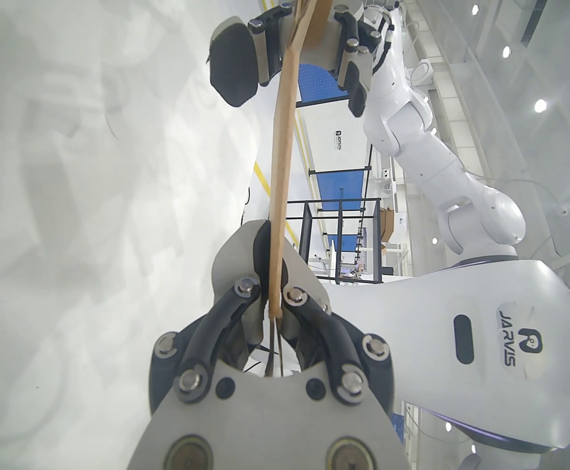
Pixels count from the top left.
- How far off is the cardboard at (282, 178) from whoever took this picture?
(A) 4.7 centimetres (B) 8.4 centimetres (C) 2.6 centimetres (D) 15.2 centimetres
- B
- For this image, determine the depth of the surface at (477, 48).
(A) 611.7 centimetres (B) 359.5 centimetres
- B
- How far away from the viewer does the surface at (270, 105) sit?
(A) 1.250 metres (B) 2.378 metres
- B
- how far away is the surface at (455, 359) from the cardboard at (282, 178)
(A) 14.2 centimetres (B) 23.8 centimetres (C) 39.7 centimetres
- C
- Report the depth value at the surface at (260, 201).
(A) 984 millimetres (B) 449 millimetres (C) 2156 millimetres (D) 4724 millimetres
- C
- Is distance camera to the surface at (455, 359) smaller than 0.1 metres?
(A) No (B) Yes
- A
